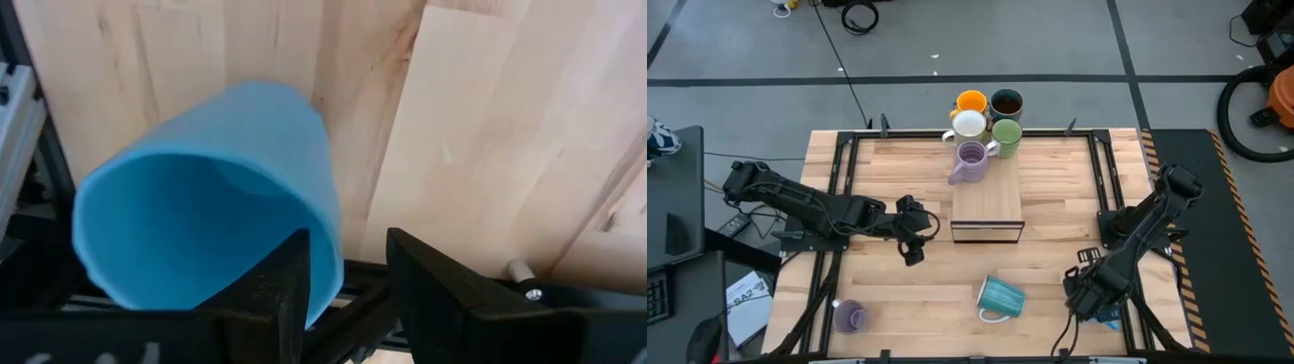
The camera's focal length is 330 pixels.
Q1. How far apart are the jaw tips and the bright blue mug at (x=223, y=202) in centimetres? Just the number.
A1. 9

